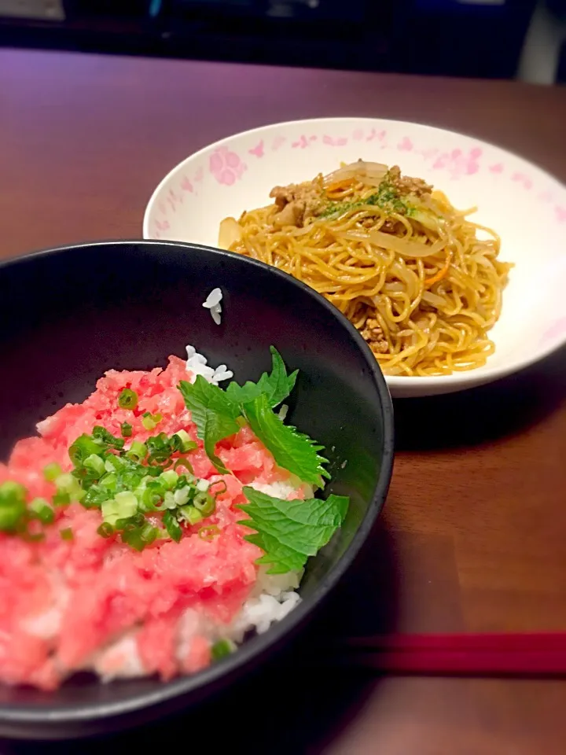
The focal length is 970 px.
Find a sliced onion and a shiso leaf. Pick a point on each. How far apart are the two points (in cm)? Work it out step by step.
Sliced onion: pixel (395, 243), depth ≈ 50.5 cm
Shiso leaf: pixel (291, 527), depth ≈ 35.4 cm
Difference in the image plane ≈ 13.7 cm
Depth difference = 50.5 - 35.4 = 15.1 cm
Straight-line distance = √(difference in the image plane² + depth difference²) = √(13.7² + 15.1²) = 20.4 cm
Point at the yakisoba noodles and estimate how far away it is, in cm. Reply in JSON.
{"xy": [384, 262], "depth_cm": 50.3}
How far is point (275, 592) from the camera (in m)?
0.359
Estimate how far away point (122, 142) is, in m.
0.624
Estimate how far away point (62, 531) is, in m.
0.351
